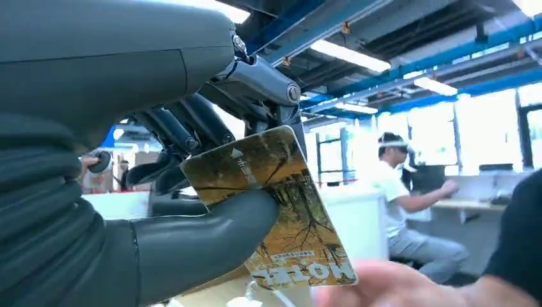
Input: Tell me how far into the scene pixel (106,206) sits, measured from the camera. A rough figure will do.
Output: 1.4 m
